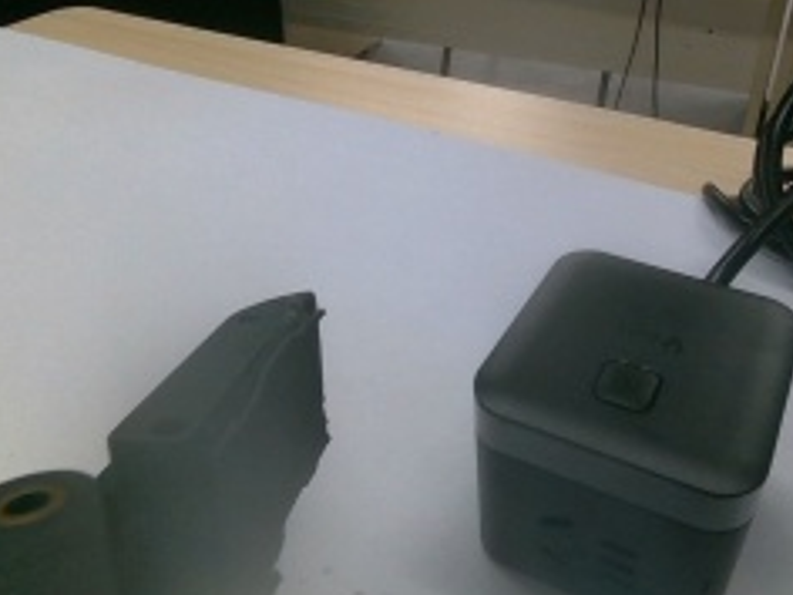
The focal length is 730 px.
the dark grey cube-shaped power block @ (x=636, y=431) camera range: 0.140 meters
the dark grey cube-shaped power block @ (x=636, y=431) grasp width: 0.058 meters
